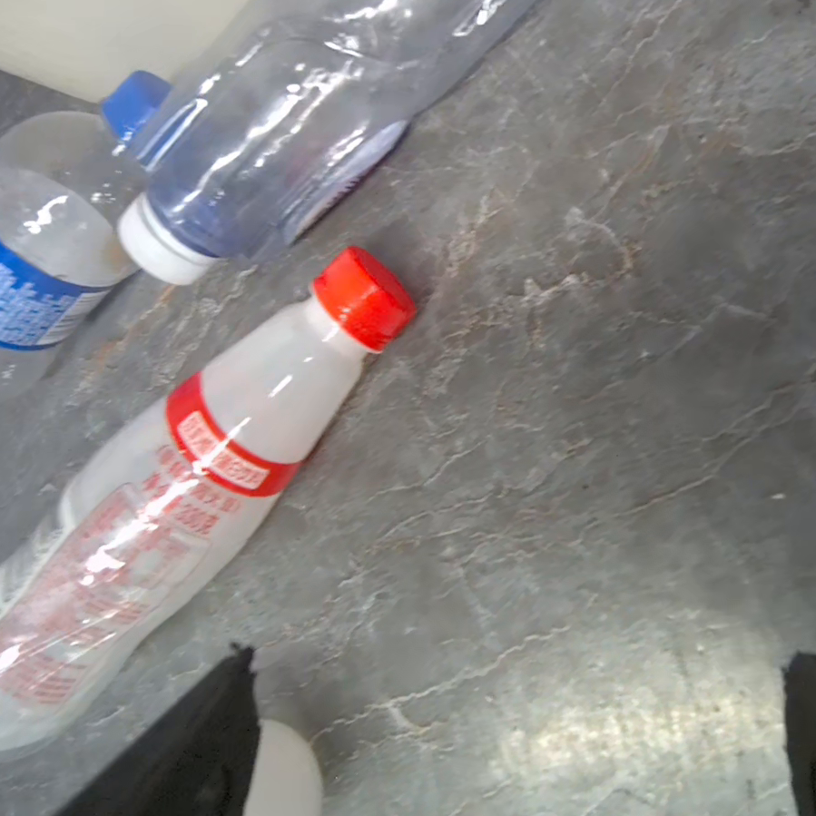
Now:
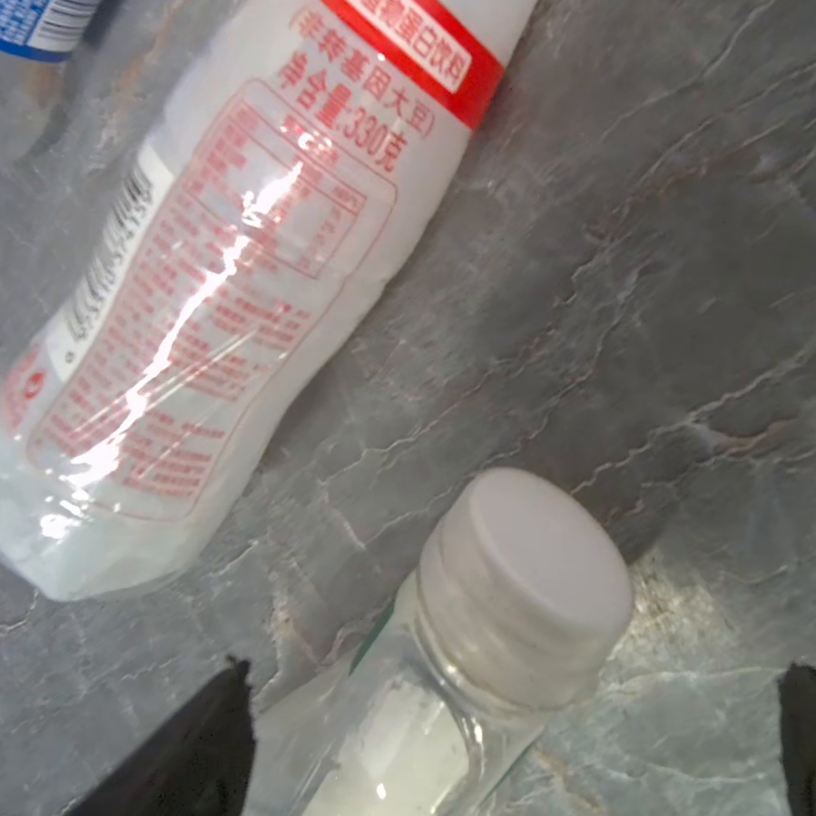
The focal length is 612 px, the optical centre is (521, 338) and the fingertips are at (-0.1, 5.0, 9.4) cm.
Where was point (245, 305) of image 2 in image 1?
[104, 603]
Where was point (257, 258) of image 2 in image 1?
[114, 579]
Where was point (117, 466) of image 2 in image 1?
[11, 685]
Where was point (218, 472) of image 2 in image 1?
[80, 687]
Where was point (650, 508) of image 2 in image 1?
[360, 759]
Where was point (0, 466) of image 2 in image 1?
out of view
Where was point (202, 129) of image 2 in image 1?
[95, 504]
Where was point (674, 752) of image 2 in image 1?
out of view
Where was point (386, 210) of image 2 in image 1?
[203, 551]
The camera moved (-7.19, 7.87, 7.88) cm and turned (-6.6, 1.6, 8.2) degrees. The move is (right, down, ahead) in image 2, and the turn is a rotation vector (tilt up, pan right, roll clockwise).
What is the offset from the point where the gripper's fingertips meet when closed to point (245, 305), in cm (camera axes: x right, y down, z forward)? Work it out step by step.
In image 1: (104, 603)
Lens distortion: small, but non-square pixels can throw off triangulation
Estimated depth: about 11.8 cm
Right of the camera = (x - centre x) * depth / focal length = (245 - 521) * 11.8 / 612 = -5.3 cm
Down from the camera = (y - centre y) * depth / focal length = (305 - 338) * 11.8 / 612 = -0.6 cm
From the fingertips = (right, down, depth) - fingertips = (-5.3, -0.6, 11.8) - (-0.1, 5.0, 9.4) = (-5.2, -5.6, 2.4) cm
Between the fingers? no
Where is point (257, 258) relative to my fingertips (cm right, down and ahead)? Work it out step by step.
In image 1: (114, 579)
Lens distortion: small, but non-square pixels can throw off triangulation
Estimated depth: about 11.5 cm
Right of the camera = (x - centre x) * depth / focal length = (257 - 521) * 11.5 / 612 = -5.0 cm
Down from the camera = (y - centre y) * depth / focal length = (258 - 338) * 11.5 / 612 = -1.5 cm
From the fingertips = (right, down, depth) - fingertips = (-5.0, -1.5, 11.5) - (-0.1, 5.0, 9.4) = (-4.9, -6.5, 2.1) cm
Between the fingers? no
